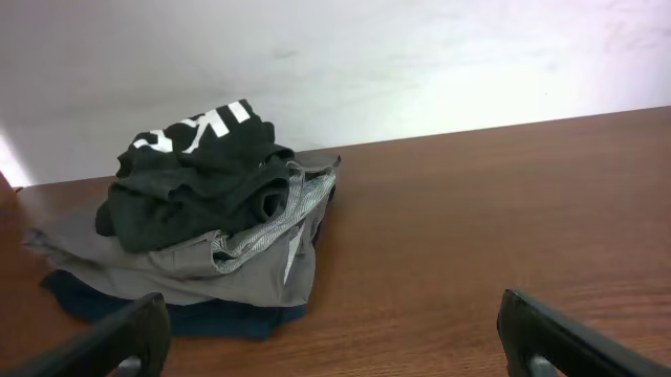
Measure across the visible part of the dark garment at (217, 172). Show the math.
Real span ≈ 18.8 cm
Edges: (97, 213), (289, 149)
Apparent span = √((289 - 97)² + (213 - 149)²) = 202 px
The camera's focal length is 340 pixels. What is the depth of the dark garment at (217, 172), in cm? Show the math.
Depth = focal length · real span / apparent span = 340 · 18.8 / 202 = 31.6 cm
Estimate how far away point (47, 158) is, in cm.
60.9
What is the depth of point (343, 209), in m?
0.447
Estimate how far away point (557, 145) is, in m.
0.539
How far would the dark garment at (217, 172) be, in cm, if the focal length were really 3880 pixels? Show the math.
Depth = focal length · real span / apparent span = 3880 · 18.8 / 202 = 361.1 cm
